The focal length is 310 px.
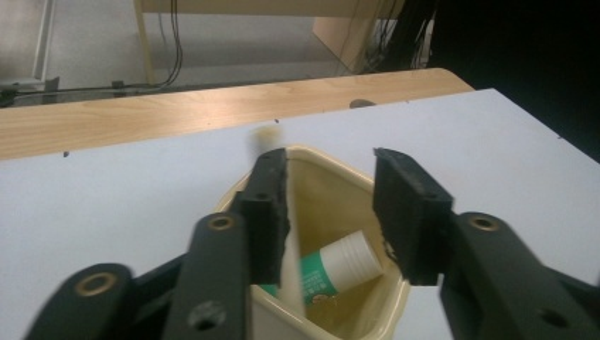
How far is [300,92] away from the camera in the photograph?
435 millimetres

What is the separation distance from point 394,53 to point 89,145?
4.548 feet

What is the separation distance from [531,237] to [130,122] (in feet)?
1.414

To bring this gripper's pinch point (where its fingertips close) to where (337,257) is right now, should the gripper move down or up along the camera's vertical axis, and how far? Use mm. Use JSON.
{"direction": "down", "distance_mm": 43}

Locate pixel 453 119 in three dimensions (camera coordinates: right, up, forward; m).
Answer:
(0.213, 0.070, 0.424)

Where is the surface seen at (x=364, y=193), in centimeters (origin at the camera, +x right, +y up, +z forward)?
(3.3, -1.2, 15.8)

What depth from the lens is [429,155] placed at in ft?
1.182

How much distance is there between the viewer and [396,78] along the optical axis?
1.711 feet

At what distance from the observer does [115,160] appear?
0.886 feet

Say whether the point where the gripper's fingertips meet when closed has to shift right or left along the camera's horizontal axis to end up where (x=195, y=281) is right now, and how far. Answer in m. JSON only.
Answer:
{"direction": "left", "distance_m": 0.029}

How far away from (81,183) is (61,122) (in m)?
0.113

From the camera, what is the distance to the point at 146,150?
11.22 inches

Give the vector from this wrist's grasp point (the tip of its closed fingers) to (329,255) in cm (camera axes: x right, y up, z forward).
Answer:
(0.5, -4.3, 5.1)

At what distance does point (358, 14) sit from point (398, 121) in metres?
1.383

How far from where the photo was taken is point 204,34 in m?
1.794

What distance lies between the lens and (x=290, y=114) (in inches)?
15.61

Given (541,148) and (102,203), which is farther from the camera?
(541,148)

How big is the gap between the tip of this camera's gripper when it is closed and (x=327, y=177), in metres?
0.054

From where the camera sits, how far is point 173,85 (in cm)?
140.1

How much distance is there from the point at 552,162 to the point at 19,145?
60.4cm

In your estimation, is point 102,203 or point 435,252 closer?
point 435,252

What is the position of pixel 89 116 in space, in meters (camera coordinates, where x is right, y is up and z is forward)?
(-0.226, 0.057, 0.328)

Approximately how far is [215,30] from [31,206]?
73.92 inches

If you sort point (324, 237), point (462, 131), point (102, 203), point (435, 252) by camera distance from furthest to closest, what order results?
point (462, 131) > point (102, 203) > point (324, 237) > point (435, 252)

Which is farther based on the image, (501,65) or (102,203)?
(501,65)

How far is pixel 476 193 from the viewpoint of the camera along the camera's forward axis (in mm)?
330

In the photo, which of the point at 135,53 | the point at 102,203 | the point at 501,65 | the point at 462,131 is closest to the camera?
the point at 102,203
